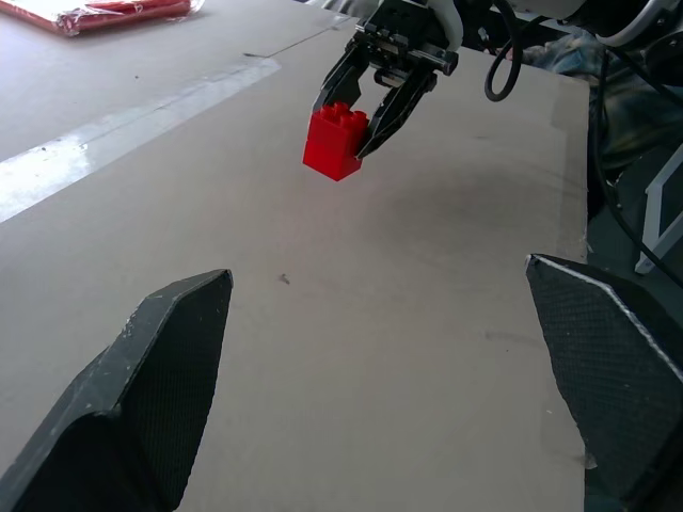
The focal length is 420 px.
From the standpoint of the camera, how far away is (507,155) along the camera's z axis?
40.7 cm

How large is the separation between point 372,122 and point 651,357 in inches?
9.49

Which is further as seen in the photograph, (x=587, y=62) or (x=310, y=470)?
(x=587, y=62)

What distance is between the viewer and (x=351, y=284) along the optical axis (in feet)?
0.835

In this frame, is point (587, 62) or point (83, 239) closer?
point (83, 239)

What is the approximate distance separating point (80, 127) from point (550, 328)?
39.1 cm

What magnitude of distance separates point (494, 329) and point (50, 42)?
548 mm

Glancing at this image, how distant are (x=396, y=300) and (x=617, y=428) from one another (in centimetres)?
18.2

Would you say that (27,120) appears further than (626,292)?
Yes

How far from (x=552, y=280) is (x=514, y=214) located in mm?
262

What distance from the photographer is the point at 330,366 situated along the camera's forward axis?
0.211m

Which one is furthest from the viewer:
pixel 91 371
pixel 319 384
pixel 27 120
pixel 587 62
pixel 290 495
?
pixel 587 62

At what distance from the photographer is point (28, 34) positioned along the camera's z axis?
46.8 centimetres

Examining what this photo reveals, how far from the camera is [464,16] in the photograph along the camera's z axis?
28.4 cm

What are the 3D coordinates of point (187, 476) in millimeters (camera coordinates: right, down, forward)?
(-28, 39, 74)

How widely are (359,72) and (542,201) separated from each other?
18.8cm

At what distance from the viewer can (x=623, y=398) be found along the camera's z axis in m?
0.067

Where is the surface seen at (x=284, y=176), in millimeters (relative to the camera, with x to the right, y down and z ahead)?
(-45, -64, 330)

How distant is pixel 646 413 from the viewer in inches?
2.45

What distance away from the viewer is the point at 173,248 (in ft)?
0.852

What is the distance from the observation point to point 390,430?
19.0cm

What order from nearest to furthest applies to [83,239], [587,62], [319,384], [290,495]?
1. [290,495]
2. [319,384]
3. [83,239]
4. [587,62]

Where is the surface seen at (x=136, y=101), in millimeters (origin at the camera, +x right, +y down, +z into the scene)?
(-194, -148, 391)
